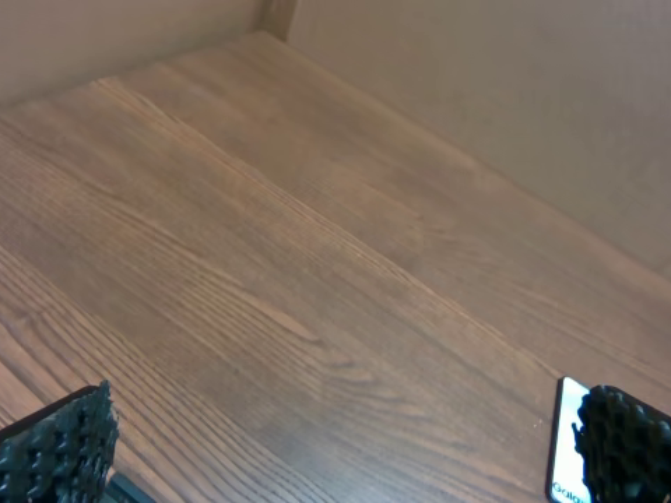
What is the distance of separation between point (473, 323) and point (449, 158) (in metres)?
0.36

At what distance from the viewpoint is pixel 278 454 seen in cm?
37.3

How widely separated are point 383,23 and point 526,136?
0.32 m

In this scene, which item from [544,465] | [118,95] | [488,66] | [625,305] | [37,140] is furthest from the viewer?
[488,66]

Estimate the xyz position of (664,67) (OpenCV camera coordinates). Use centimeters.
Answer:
(47.7, -26.6, 65.1)

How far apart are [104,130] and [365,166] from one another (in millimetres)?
359

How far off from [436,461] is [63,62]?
633 millimetres

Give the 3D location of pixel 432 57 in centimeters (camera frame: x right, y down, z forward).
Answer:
(16.9, -33.7, 78.8)

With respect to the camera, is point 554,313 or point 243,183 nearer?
point 243,183

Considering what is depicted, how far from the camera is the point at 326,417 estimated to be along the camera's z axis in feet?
1.34

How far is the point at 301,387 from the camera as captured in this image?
1.375ft

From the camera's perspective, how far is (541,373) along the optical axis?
53.2cm

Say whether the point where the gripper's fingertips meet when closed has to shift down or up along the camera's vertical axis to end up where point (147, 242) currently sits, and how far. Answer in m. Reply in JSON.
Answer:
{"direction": "up", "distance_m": 0.043}

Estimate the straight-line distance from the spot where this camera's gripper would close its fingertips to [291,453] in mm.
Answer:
314

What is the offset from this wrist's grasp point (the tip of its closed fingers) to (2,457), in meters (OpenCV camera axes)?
(-0.047, -0.004, -0.031)

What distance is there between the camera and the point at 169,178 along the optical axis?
21.25 inches

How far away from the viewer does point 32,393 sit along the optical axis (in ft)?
1.12

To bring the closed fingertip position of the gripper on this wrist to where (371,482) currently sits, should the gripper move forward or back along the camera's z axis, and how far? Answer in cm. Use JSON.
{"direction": "forward", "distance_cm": 28.8}

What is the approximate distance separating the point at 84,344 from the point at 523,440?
0.43 meters

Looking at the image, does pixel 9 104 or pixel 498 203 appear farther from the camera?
pixel 498 203

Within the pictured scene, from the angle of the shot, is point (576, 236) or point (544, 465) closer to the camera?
point (544, 465)

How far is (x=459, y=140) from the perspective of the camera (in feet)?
2.75

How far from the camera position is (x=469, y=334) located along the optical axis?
0.54m

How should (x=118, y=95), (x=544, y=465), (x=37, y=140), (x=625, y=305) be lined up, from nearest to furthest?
(x=544, y=465) → (x=37, y=140) → (x=118, y=95) → (x=625, y=305)

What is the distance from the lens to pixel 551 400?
512mm

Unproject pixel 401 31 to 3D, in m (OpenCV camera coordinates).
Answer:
(0.116, -0.384, 0.790)

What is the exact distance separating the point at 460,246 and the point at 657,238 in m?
0.39
